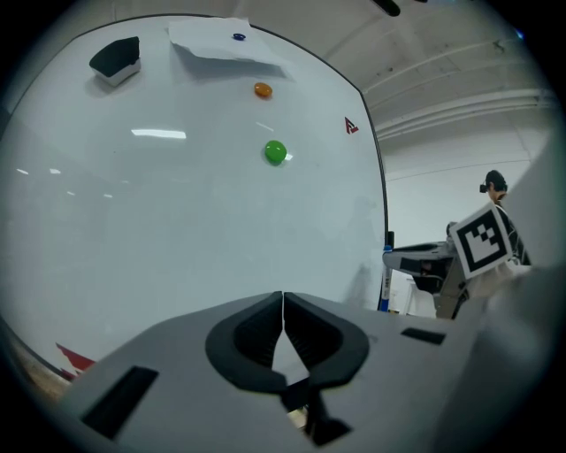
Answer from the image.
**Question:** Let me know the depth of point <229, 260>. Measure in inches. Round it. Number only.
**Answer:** 5

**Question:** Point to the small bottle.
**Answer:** Not in view

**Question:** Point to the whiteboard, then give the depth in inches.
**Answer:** <177, 220>, 4 in

